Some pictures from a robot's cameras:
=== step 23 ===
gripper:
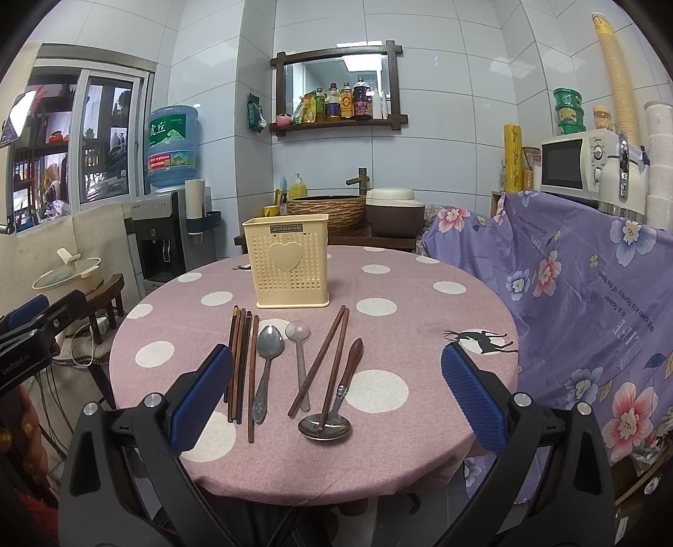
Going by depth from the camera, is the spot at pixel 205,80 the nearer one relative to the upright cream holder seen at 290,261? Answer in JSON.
{"value": false}
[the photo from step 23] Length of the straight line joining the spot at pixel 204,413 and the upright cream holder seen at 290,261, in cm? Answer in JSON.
{"value_cm": 35.7}
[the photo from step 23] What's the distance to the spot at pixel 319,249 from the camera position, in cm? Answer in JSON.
{"value_cm": 41.8}
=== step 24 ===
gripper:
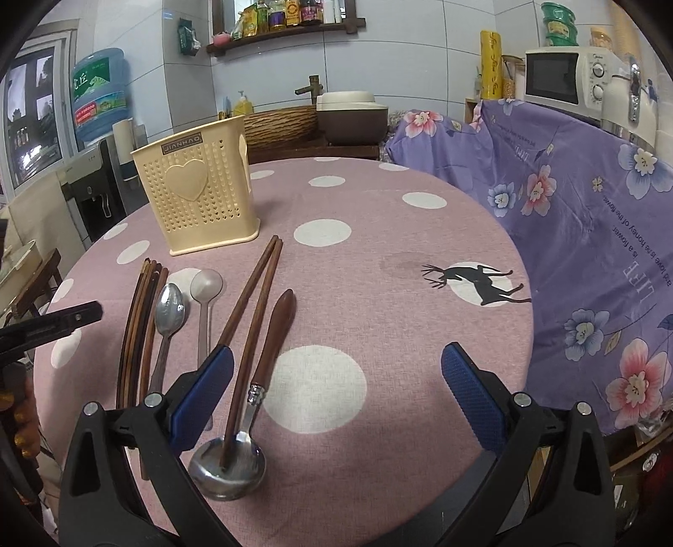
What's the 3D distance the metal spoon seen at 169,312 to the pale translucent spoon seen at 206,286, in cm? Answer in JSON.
{"value_cm": 4.7}
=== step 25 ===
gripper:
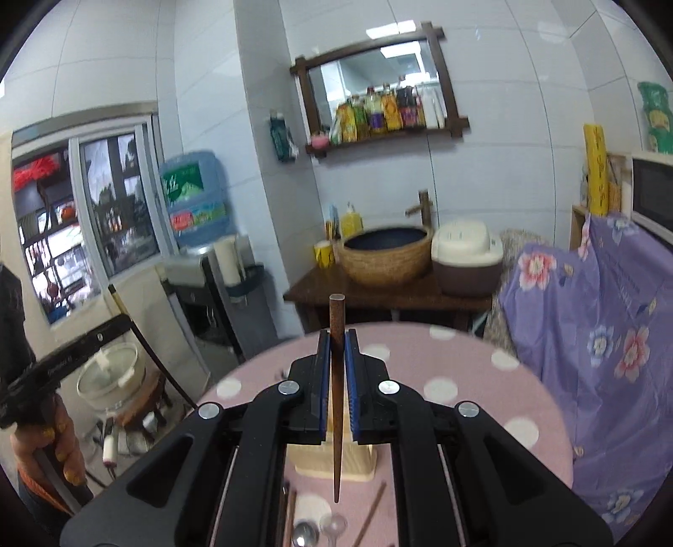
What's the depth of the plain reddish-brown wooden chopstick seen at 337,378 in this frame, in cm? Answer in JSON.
{"value_cm": 11.5}
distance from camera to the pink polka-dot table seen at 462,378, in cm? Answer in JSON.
{"value_cm": 45.8}
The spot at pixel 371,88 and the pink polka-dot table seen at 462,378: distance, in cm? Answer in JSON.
{"value_cm": 111.4}
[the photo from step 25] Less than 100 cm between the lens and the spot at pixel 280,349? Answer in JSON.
{"value": true}
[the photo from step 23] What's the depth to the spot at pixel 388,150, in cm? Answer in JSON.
{"value_cm": 128.3}
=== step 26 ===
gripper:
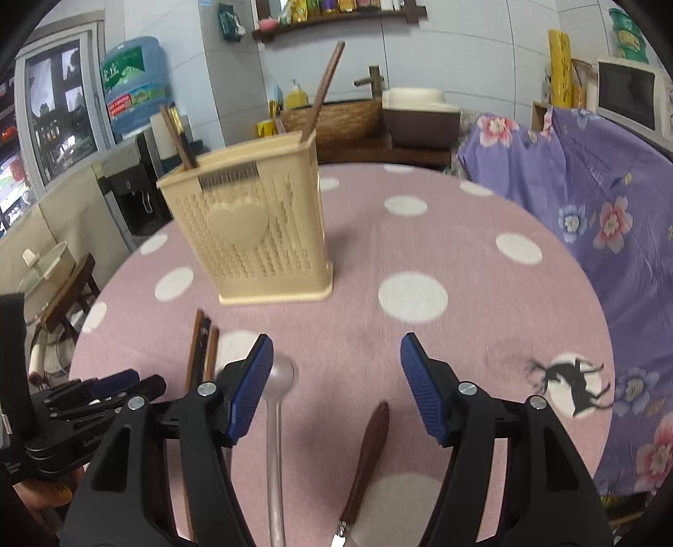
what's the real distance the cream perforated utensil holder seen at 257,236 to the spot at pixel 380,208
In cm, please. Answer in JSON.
{"value_cm": 24.5}
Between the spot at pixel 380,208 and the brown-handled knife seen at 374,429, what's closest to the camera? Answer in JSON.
{"value": "brown-handled knife seen at 374,429"}
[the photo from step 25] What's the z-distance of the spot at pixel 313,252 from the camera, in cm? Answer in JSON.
{"value_cm": 126.3}
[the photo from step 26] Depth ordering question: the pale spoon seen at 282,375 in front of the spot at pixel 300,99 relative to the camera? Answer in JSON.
{"value": true}
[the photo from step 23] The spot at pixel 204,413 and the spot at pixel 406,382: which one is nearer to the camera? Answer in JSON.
{"value": "spot at pixel 204,413"}
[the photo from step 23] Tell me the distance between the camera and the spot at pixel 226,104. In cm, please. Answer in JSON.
{"value_cm": 96.3}
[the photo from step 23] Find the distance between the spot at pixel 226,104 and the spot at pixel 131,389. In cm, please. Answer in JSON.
{"value_cm": 123.3}
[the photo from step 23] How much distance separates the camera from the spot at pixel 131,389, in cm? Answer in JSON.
{"value_cm": 22.5}
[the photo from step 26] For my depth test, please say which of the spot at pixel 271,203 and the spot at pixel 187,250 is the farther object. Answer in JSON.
{"value": "spot at pixel 187,250"}
